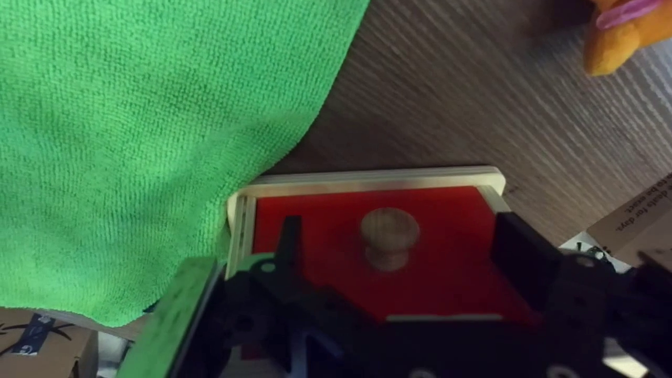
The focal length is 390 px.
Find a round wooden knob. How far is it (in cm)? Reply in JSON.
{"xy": [389, 229], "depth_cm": 16.0}
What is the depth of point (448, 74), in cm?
17.7
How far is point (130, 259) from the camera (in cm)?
23.1
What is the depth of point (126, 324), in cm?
24.8
